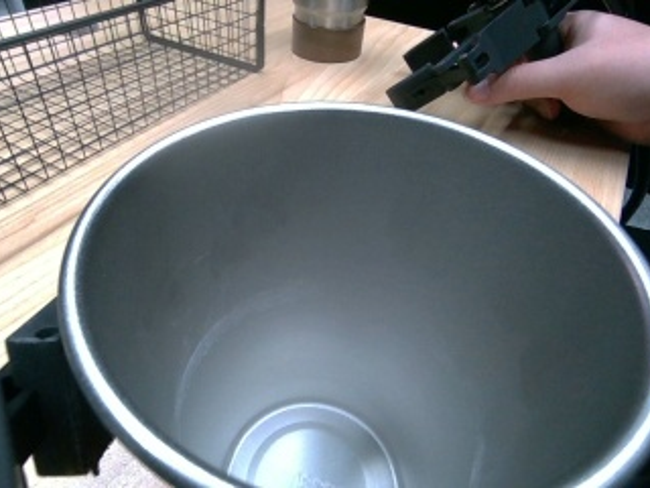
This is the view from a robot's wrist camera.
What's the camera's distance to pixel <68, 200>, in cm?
23.9 cm.

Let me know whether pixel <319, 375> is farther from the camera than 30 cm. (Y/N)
N.

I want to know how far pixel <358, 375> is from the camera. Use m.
0.129 m.

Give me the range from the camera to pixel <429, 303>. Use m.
0.107 m.

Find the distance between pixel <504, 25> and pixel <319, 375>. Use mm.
266 mm.

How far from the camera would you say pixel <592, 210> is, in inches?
3.0 in.

